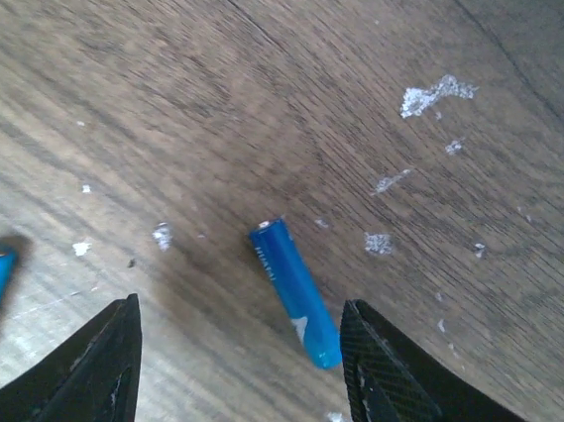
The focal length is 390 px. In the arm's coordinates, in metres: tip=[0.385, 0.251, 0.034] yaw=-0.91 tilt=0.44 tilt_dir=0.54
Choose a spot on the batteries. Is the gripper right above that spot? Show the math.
Batteries: at (293, 293)
Spot straight below the gripper: (247, 301)
Offset right in the picture ≈ 0.011 m
Offset up in the picture ≈ 0.005 m
Picture right, in the arm's axes = (cos(yaw), sin(yaw)) = (cos(-0.91), sin(-0.91)) = (0.614, -0.790)
Picture up, in the arm's axes = (-sin(yaw), cos(yaw)) = (0.790, 0.614)
Move = offset right × picture right + offset up × picture up = 0.011 × (0.614, -0.790) + 0.005 × (0.790, 0.614) = (0.011, -0.006) m
New position = tip + move = (0.385, 0.251) + (0.011, -0.006) = (0.396, 0.245) m
Distance to move = √(0.011² + (-0.006)²) = 0.013 m
Lined up (within 0.02 m)? 0.013 < 0.02, so yes
